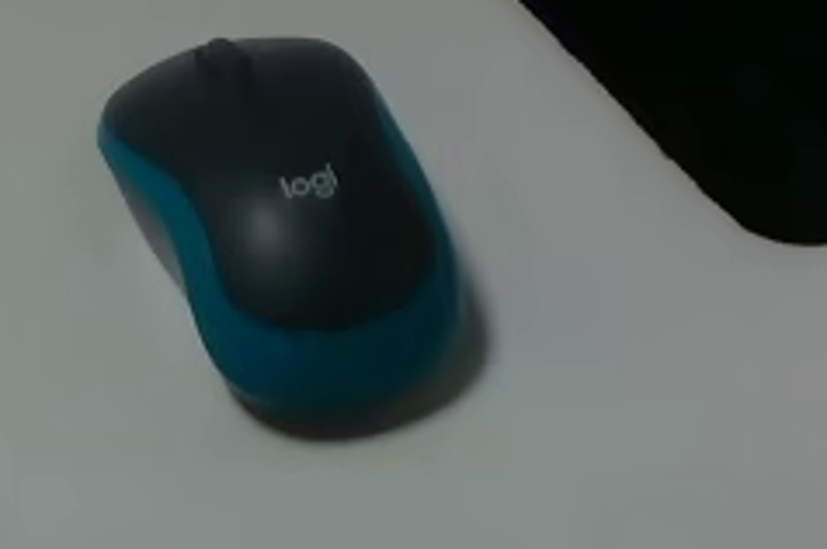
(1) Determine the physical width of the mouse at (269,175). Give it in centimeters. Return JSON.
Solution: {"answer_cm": 5.3}
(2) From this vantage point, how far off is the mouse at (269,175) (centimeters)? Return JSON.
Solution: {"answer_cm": 41.3}
